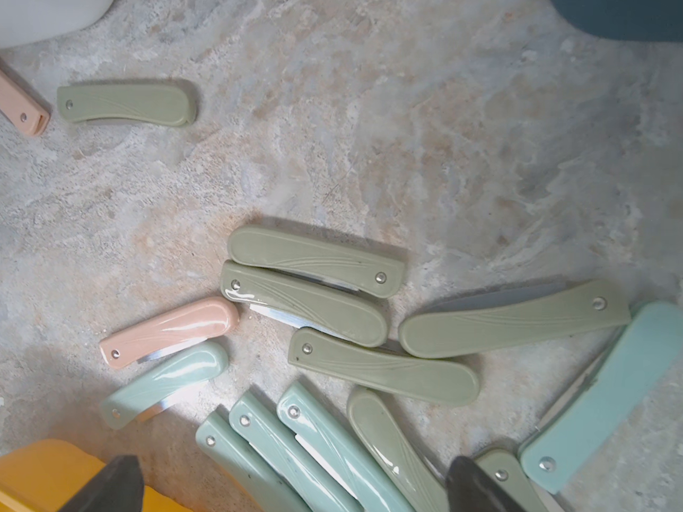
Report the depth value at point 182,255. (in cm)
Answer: 21.9 cm
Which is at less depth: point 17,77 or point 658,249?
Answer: Point 658,249
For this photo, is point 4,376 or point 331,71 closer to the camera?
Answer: Point 331,71
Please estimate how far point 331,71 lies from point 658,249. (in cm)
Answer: 18.0 cm
